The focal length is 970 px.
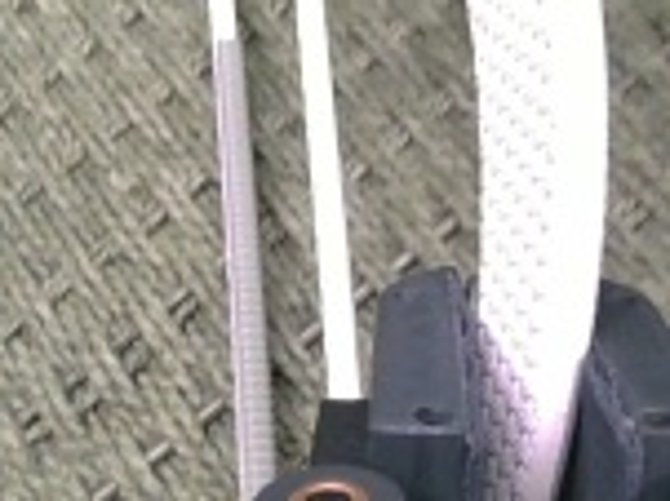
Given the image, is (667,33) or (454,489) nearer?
(454,489)

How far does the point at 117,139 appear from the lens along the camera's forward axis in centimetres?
23.8

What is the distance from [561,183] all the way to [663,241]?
0.12 metres

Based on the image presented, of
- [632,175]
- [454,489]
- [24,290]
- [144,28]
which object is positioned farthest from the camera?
[144,28]

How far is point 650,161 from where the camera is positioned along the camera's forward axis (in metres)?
0.20

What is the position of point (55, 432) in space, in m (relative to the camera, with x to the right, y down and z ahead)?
(-0.059, 0.039, 0.208)

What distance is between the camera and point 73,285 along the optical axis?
222 mm

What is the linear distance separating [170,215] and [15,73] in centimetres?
6.3

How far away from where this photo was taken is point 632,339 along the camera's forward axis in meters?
0.09

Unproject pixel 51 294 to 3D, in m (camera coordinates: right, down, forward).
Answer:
(-0.063, 0.010, 0.222)

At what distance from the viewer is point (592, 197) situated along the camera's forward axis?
8.5cm

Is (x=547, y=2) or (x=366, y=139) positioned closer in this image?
(x=547, y=2)

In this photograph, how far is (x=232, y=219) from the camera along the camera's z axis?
0.21 m

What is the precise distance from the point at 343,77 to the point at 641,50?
0.07 metres

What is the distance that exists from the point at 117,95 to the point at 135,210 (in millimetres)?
33

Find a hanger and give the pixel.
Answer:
(530, 99)

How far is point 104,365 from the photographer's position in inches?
8.34

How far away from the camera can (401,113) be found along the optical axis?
223 millimetres
